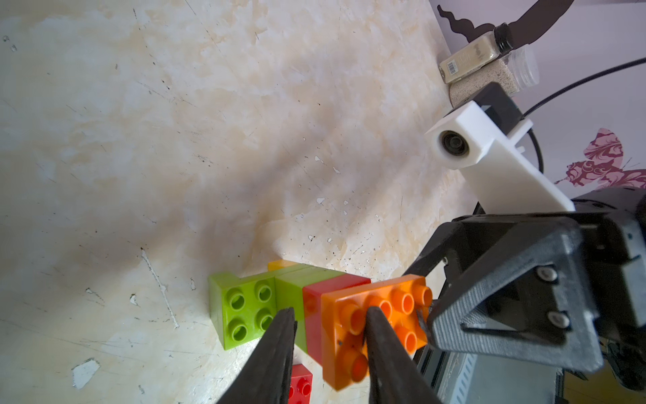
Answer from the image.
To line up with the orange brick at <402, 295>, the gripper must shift right.
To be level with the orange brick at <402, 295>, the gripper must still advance 1.2 cm.
